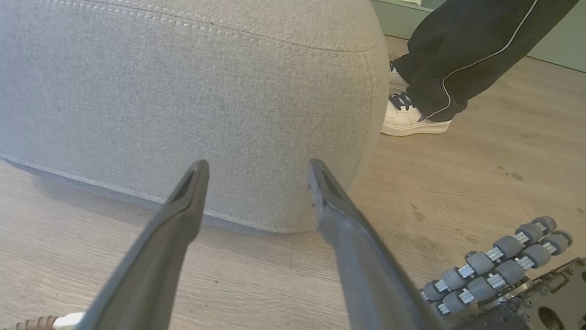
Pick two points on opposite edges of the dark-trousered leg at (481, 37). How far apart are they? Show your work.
Real size ≈ 21.2 cm
Opposite edges: (445, 2), (511, 67)
Size in pixels = √((511 − 445)² + (67 − 2)²) = 93 px
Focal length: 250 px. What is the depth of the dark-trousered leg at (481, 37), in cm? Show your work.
Depth = focal length × real size ÷ size in pixels = 250 × 21.2 ÷ 93 = 57.0 cm
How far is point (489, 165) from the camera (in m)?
0.67
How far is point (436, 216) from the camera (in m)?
0.51
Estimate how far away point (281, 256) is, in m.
0.41
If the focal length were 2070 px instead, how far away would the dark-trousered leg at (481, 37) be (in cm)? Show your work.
Depth = focal length × real size ÷ size in pixels = 2070 × 21.2 ÷ 93 = 471.9 cm
